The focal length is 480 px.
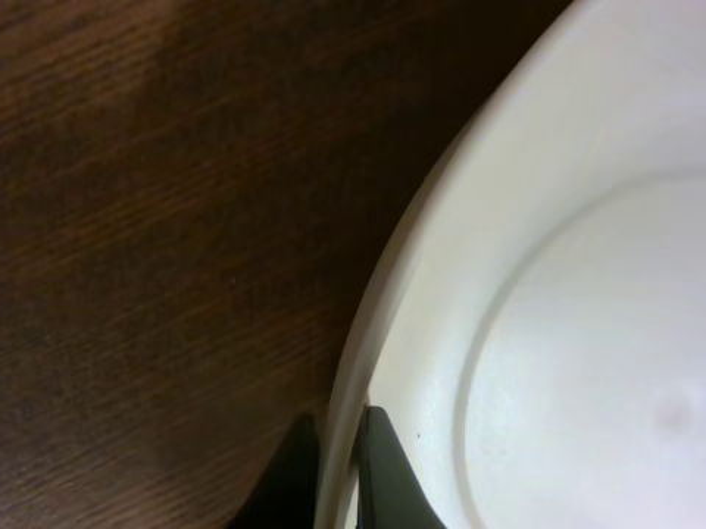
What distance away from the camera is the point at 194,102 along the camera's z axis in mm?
89

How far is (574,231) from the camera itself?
0.345 ft

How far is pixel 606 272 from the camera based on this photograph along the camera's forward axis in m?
0.11

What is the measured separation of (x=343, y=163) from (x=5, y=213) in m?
0.07

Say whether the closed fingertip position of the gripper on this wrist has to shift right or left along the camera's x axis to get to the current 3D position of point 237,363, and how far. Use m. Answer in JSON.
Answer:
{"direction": "left", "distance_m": 0.018}

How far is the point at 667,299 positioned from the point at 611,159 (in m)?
0.04

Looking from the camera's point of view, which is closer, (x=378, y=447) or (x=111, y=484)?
(x=378, y=447)

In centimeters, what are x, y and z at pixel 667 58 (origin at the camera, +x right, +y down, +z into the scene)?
(6.4, -4.2, 10.0)

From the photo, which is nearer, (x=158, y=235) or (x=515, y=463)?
(x=158, y=235)

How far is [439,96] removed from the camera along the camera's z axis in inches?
3.91

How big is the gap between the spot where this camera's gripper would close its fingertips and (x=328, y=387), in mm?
12

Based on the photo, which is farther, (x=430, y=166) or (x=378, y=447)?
(x=430, y=166)

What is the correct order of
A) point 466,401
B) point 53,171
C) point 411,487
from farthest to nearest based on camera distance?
point 466,401, point 53,171, point 411,487

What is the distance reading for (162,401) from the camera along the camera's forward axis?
0.10m

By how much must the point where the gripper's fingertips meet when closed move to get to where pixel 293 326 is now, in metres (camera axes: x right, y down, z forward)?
(-0.007, -0.021, 0.005)

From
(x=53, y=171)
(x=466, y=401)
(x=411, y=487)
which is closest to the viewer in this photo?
(x=411, y=487)

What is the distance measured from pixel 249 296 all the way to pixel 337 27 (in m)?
0.06

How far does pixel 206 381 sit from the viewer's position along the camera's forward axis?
0.10 meters

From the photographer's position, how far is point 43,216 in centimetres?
8.6

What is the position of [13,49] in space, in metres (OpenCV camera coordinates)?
(-0.061, -0.039, 0.081)

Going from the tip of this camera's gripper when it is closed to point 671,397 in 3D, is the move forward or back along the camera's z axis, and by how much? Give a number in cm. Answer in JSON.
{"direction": "forward", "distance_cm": 2.3}

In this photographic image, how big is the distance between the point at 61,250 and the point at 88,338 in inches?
0.71

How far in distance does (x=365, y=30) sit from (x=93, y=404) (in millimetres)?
93

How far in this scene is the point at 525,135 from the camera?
0.318ft

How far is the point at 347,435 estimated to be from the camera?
82 millimetres

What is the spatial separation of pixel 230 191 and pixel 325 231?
21mm

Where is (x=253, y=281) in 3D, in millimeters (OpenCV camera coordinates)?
(-20, 3, 96)
